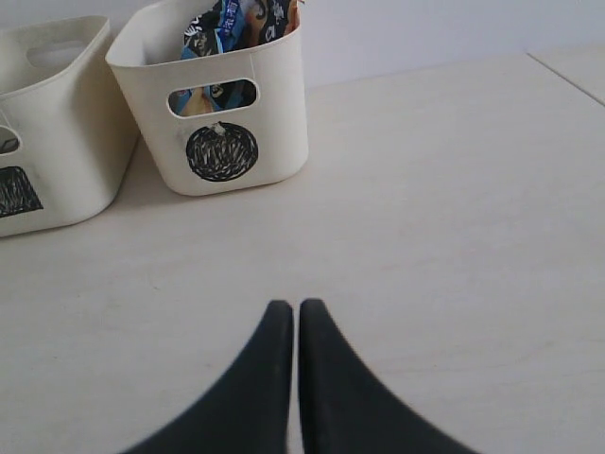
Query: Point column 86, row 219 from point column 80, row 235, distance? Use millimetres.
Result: approximately 24 millimetres
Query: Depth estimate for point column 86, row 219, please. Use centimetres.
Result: approximately 47.9 centimetres
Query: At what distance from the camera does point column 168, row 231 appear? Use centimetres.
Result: approximately 44.5 centimetres
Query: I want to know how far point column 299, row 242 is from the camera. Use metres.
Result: approximately 0.405 metres
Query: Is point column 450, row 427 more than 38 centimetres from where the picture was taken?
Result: nope
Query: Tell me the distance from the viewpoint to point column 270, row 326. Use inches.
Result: approximately 3.9 inches
